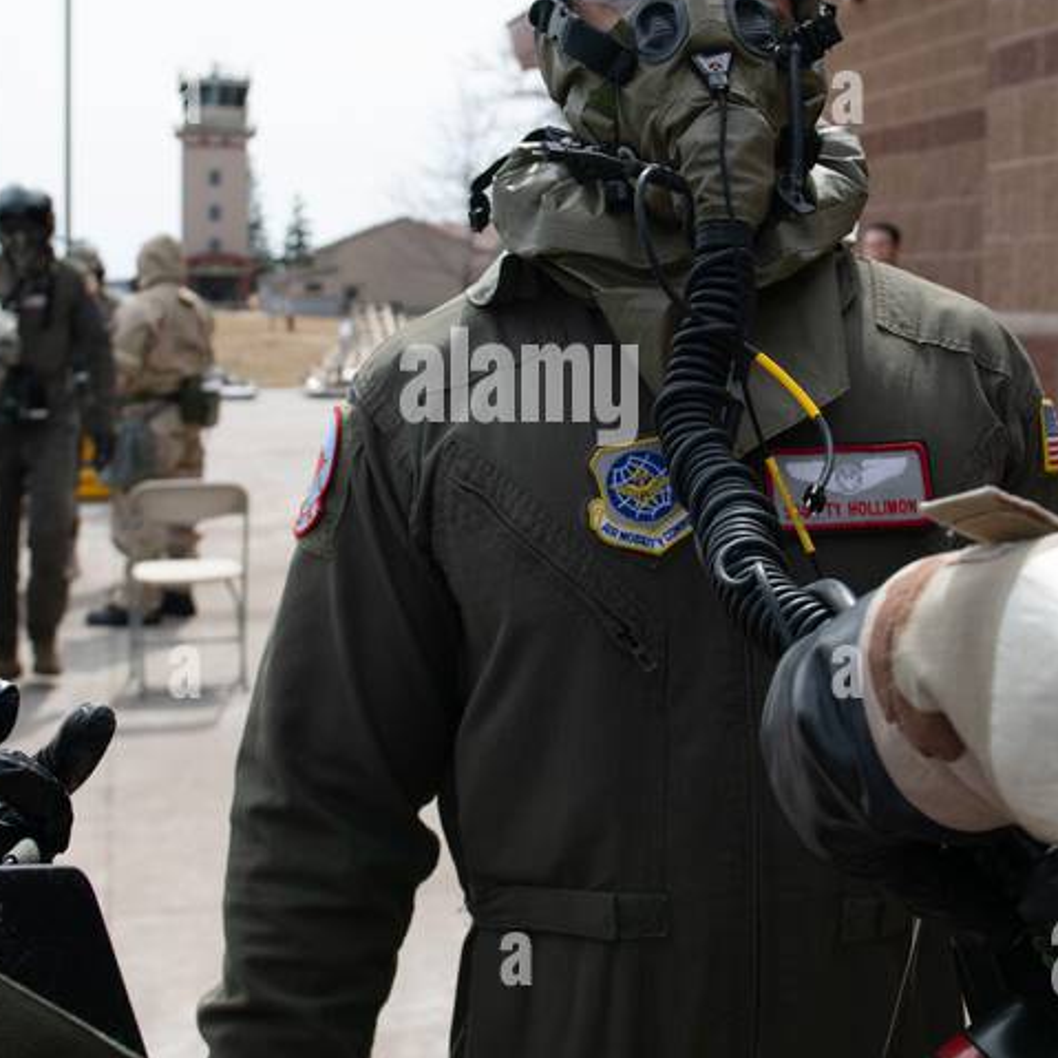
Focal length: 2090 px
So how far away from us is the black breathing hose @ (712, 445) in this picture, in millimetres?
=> 1212mm
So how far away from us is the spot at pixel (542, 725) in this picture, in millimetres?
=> 1248mm
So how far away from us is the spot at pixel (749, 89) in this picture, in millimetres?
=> 1334mm
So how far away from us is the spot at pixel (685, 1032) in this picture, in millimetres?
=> 1201mm
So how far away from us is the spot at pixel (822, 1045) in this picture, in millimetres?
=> 1215mm
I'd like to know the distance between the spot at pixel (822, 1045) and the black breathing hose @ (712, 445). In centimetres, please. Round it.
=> 35cm
